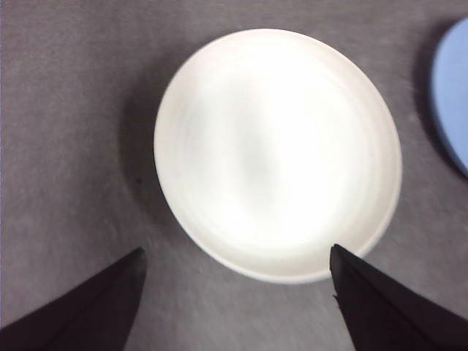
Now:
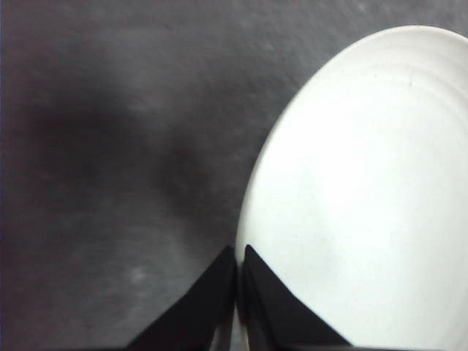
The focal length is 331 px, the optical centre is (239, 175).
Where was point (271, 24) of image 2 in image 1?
out of view
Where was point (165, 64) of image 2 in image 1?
out of view
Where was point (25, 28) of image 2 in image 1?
out of view
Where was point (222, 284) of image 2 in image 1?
on the gripper
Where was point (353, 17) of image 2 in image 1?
out of view
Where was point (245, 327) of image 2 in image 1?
on the gripper
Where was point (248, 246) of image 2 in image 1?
on the gripper
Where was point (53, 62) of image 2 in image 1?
out of view
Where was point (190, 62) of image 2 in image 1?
out of view
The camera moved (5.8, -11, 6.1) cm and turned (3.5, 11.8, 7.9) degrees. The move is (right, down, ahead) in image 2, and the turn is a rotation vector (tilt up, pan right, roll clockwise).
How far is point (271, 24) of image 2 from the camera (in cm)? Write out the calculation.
In image 1: out of view, so can't triangulate
Estimated depth ~ 36.9 cm
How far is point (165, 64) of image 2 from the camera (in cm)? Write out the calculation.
In image 1: out of view, so can't triangulate
Estimated depth ~ 30.5 cm
